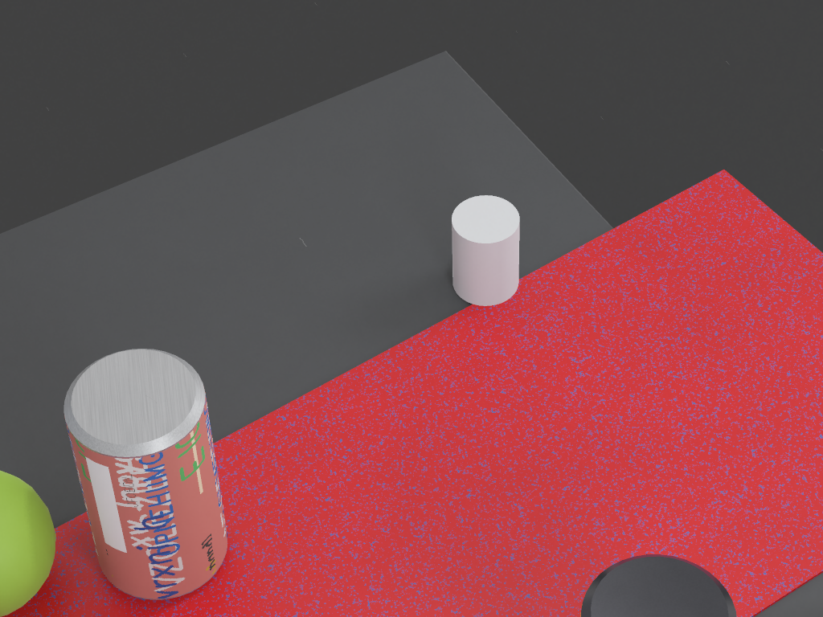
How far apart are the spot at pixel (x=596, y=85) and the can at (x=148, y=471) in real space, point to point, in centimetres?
182.3 cm
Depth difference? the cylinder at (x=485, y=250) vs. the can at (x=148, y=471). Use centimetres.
17.5 cm
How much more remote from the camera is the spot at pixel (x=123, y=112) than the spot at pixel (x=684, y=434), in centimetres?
159.5 cm
